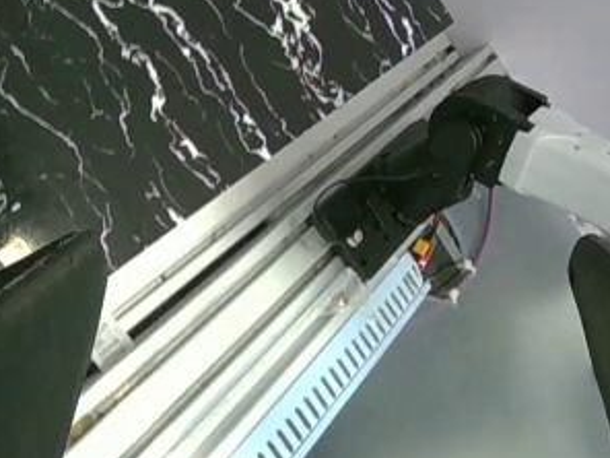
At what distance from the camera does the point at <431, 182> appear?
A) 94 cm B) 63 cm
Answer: B) 63 cm
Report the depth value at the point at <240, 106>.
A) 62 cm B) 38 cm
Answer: A) 62 cm
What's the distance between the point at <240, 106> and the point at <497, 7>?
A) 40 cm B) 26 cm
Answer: A) 40 cm
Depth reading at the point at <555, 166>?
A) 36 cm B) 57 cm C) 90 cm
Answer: B) 57 cm
